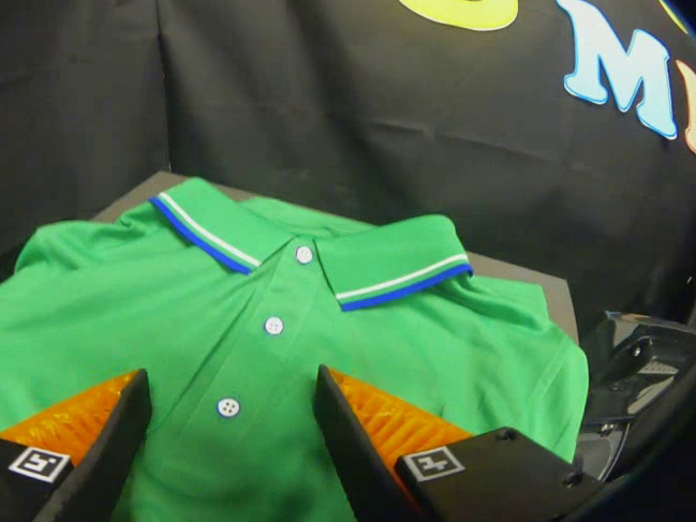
The scene depth at the surface at (x=19, y=238) is forty-three centimetres.
The segment joining the green polo shirt at pixel (x=146, y=312) and the surface at (x=78, y=79) has a length of fifty-nine centimetres.
Looking through the camera, the surface at (x=82, y=43) is about thirty-six centimetres away.
From the lens, the green polo shirt at pixel (x=146, y=312) is about fifteen centimetres away.
